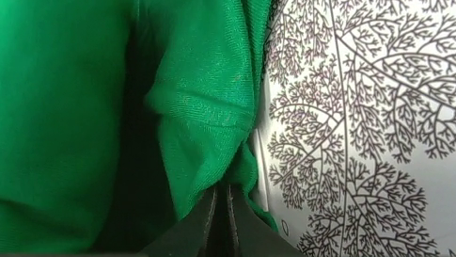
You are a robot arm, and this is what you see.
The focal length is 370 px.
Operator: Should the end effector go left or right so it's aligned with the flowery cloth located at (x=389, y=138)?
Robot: right
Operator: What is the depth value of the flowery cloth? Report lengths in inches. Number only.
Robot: 3.6
